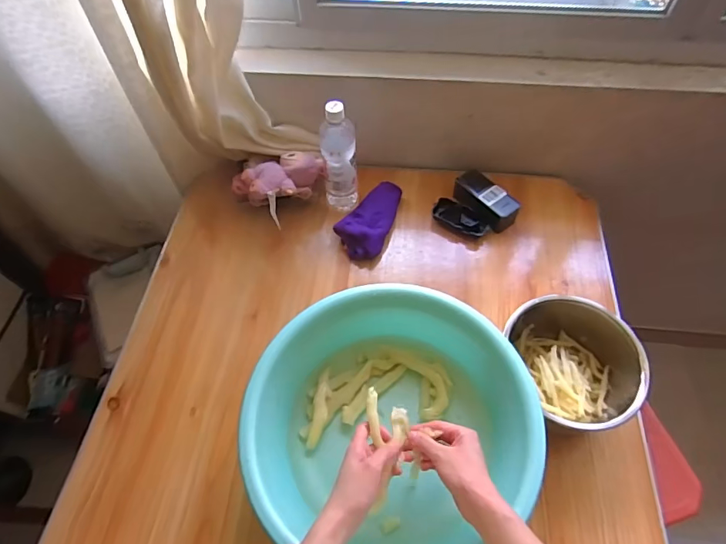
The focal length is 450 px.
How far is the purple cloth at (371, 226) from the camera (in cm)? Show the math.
Edges: (344, 247), (401, 192)
Actual size: about 15.3 cm
Apparent size = sqrt((401 - 344)^2 + (247 - 192)^2) = 79 px
Depth = focal length * actual size / apparent size = 450 * 15.3 / 79 = 87.2 cm
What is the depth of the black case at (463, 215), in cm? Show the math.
Edges: (434, 205), (485, 235)
Actual size: about 11.5 cm
Apparent size = sqrt((485 - 434)^2 + (235 - 205)^2) = 59 px
Depth = focal length * actual size / apparent size = 450 * 11.5 / 59 = 87.7 cm
